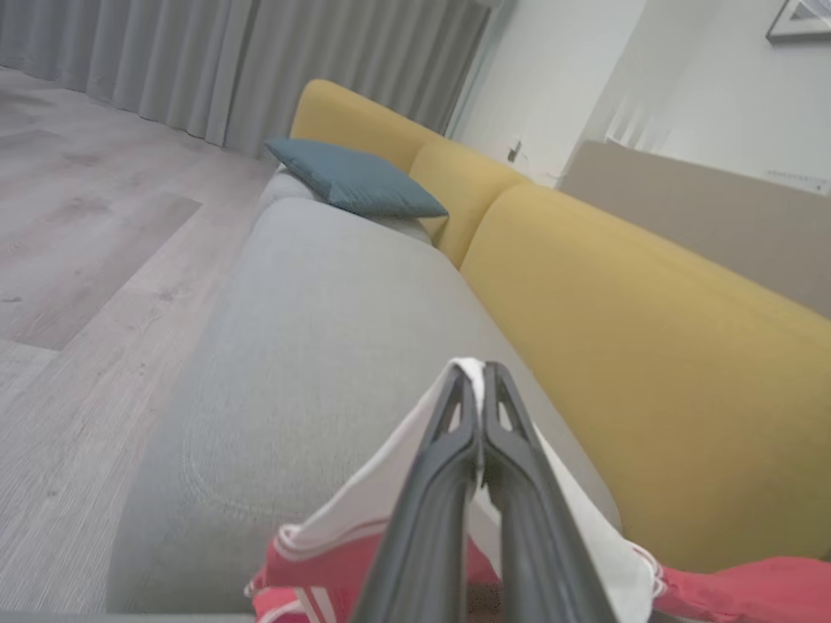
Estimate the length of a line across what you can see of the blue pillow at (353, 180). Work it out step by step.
True size ≈ 61.7 cm
Endpoints: (272, 153), (446, 212)
Apparent size = √((446 − 272)² + (212 − 153)²) = 184 px
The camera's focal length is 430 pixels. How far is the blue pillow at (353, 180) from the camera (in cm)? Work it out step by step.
Distance from the camera = focal length × true size / apparent size = 430 × 61.7 / 184 = 144.2 cm
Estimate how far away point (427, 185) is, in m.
2.025
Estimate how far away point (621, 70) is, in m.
1.541
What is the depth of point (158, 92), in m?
2.683
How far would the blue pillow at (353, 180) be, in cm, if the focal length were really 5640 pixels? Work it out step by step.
Distance from the camera = focal length × true size / apparent size = 5640 × 61.7 / 184 = 1891.2 cm
